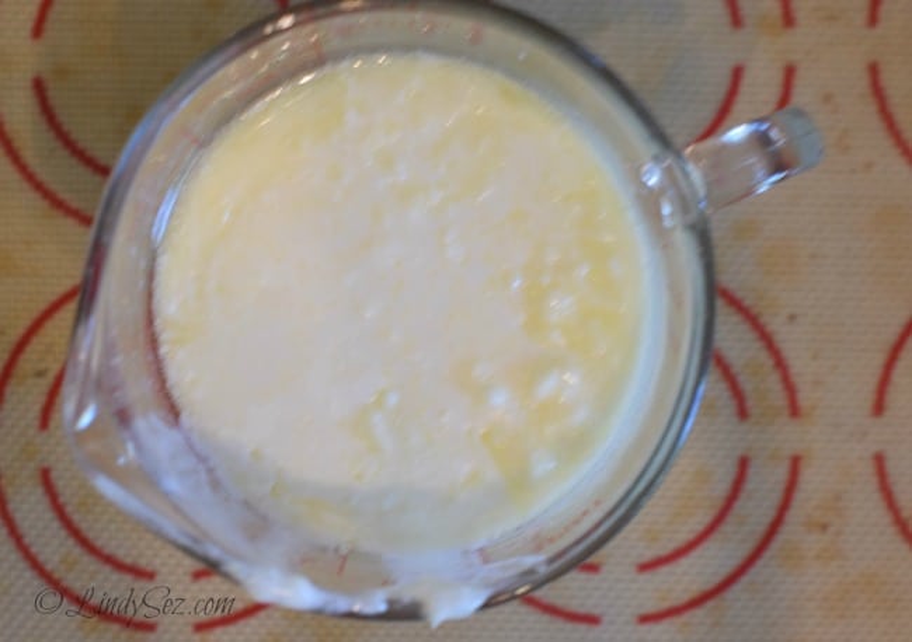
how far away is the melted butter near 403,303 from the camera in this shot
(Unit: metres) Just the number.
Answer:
0.298
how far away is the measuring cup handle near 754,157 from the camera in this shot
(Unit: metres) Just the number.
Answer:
0.285
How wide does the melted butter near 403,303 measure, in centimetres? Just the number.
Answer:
10.1
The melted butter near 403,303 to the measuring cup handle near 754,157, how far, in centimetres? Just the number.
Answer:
7.6
